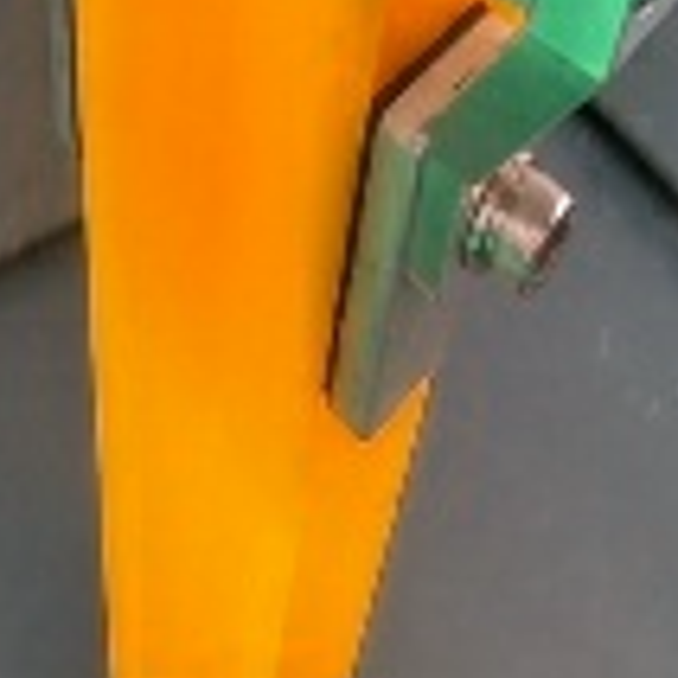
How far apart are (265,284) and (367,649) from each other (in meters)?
0.118

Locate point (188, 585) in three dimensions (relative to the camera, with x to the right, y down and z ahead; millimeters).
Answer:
(-30, 37, 196)

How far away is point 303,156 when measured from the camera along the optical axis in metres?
0.141

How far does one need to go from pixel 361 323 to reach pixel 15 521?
139mm

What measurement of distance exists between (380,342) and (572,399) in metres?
0.170

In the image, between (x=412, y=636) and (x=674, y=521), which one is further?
(x=674, y=521)

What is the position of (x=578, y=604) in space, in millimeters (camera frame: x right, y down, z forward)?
(62, 53, 273)

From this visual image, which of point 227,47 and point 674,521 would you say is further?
point 674,521

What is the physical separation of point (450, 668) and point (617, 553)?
5.7 centimetres

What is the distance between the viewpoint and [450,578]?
0.269 metres

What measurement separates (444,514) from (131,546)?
11.5 cm

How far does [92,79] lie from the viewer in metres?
0.144

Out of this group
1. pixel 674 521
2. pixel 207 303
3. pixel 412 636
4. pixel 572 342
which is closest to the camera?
pixel 207 303

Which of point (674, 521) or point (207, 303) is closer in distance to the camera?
point (207, 303)

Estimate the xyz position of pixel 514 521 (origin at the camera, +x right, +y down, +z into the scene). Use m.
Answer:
(0.047, 0.038, 0.283)

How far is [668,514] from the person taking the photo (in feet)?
0.962

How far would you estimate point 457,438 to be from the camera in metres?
0.293

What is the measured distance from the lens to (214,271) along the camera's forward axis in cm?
16.5

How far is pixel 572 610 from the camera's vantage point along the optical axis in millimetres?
271

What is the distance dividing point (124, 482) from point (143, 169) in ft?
0.163

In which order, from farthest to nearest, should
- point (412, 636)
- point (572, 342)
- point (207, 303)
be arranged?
point (572, 342)
point (412, 636)
point (207, 303)

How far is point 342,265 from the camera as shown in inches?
5.98

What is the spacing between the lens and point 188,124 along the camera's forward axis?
5.90 inches
